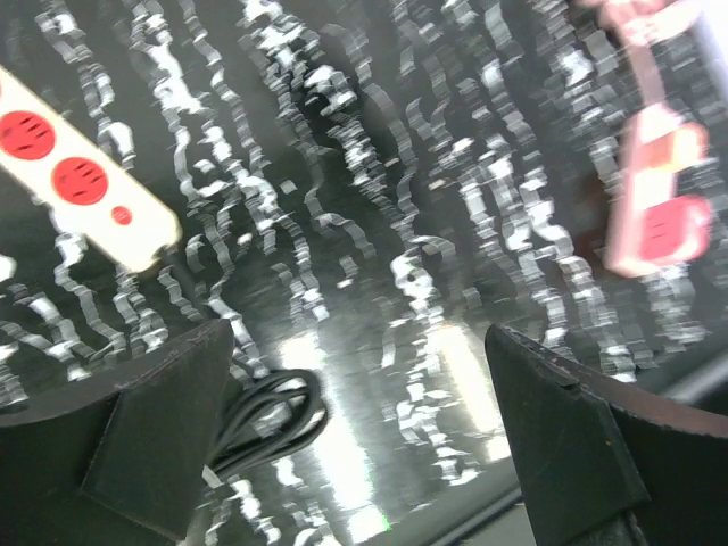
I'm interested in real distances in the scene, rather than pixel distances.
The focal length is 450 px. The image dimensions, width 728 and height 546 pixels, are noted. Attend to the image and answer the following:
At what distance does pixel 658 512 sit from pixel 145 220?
32.4 cm

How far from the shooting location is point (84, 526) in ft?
0.24

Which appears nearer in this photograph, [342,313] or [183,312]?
[183,312]

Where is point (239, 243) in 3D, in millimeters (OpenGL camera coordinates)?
(-102, 27, -357)

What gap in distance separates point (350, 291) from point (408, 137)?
6.52 inches

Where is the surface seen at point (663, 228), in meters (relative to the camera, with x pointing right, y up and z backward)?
(0.297, 0.049, -0.438)

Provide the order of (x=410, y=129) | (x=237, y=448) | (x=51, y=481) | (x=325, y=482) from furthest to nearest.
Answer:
(x=410, y=129) → (x=325, y=482) → (x=237, y=448) → (x=51, y=481)

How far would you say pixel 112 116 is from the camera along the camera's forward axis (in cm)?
34.4

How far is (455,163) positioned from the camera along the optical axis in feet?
1.45

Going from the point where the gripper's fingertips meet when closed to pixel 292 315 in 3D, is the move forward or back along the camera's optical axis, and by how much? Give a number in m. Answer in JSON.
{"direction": "forward", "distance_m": 0.211}

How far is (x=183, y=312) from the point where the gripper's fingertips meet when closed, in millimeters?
229

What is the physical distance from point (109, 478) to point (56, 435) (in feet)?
0.06

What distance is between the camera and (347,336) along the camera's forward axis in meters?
0.37

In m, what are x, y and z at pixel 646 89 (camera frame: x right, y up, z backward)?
(0.360, 0.241, -0.561)

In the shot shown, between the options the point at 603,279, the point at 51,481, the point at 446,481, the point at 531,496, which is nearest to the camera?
the point at 51,481

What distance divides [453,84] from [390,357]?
0.29 metres

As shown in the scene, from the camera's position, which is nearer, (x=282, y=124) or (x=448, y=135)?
(x=282, y=124)

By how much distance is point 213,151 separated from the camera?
0.36 m

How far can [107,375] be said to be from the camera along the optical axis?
9.5 centimetres

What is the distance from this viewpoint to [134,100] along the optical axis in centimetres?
35.2

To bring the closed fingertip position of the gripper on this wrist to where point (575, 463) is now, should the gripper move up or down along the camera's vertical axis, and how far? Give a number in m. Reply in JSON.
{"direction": "down", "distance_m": 0.018}

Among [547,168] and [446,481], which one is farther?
[547,168]

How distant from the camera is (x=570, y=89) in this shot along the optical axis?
51.6 cm

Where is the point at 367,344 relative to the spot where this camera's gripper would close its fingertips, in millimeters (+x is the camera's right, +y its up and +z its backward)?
(4, -37, -227)

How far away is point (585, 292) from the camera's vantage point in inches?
18.28

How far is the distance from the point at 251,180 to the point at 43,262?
0.16 meters

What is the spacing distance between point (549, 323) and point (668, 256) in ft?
0.42
